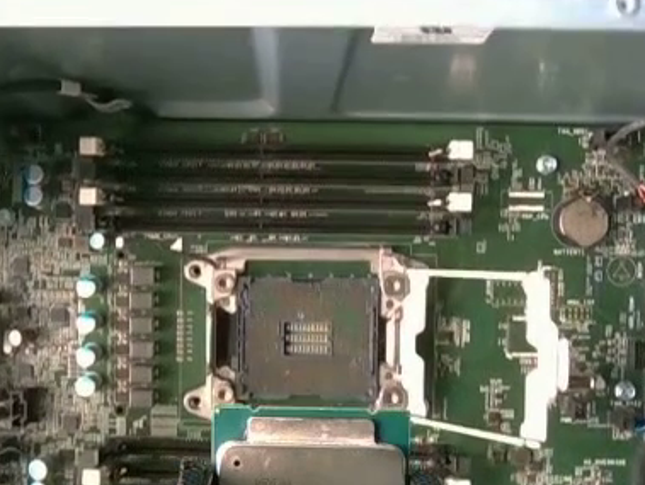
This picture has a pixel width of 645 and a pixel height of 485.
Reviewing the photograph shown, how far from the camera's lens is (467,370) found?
290 mm

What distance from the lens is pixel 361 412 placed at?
0.163 m

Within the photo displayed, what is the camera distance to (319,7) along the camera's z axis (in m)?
0.137

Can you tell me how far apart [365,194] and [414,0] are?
151 millimetres

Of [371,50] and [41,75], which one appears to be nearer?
[371,50]

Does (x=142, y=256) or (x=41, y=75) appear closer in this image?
(x=41, y=75)

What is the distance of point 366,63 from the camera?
208 millimetres

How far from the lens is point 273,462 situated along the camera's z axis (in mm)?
148

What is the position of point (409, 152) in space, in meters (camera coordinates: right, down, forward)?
(0.036, -0.037, 0.285)

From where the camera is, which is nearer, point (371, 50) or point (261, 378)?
point (371, 50)

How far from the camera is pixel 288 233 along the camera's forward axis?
0.937 ft

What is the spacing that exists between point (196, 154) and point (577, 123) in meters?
0.161

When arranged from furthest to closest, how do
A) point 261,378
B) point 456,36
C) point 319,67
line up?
point 261,378
point 319,67
point 456,36

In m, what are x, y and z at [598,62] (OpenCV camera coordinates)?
(0.080, -0.053, 0.204)

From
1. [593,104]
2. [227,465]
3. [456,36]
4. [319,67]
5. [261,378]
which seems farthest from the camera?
[261,378]

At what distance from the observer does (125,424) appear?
0.926 feet

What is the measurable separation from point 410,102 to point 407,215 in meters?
0.048

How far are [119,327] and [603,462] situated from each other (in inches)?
8.44

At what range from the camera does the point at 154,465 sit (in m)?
0.279

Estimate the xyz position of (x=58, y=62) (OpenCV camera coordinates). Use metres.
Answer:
(-0.086, -0.059, 0.215)

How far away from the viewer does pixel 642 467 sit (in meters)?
0.277

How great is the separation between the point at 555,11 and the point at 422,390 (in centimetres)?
17.2

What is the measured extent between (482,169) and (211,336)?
0.438 feet
